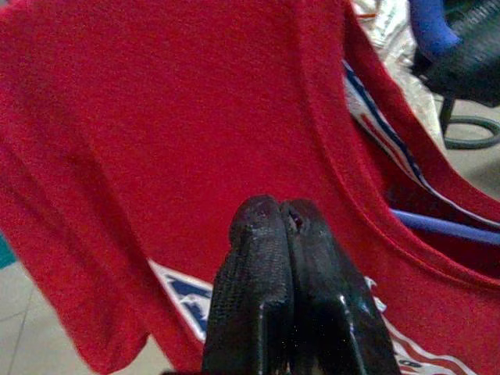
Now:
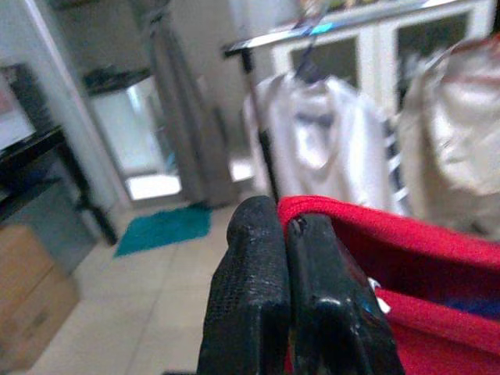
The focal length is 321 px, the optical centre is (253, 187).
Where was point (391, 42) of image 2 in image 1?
out of view
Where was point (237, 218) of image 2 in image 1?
on the gripper
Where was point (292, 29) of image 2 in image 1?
out of view
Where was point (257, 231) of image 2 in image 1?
on the gripper
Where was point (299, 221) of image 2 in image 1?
on the gripper
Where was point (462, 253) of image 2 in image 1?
moved
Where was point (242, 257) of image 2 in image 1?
on the gripper
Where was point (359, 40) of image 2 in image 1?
out of view
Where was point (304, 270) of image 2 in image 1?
on the gripper
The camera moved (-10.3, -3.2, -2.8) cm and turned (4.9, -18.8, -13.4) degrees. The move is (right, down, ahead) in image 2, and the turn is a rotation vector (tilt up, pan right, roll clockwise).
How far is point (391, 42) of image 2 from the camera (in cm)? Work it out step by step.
Match in image 1: out of view, so can't triangulate
Depth ≈ 109.2 cm
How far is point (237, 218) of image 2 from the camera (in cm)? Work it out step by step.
Match in image 1: it moves with the camera, so can't triangulate
Depth ≈ 8.0 cm
